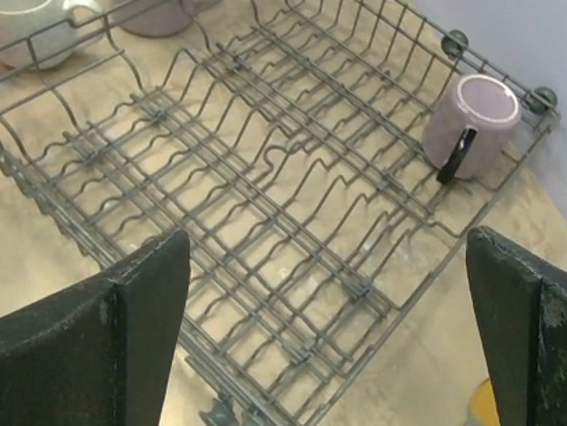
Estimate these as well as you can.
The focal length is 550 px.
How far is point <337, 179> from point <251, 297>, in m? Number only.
0.165

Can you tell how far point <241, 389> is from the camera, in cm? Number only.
38.6

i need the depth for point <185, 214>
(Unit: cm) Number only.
55.1

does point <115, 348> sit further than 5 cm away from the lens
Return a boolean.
true

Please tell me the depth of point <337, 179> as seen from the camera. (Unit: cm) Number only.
59.4

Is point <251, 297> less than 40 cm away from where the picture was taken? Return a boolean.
false

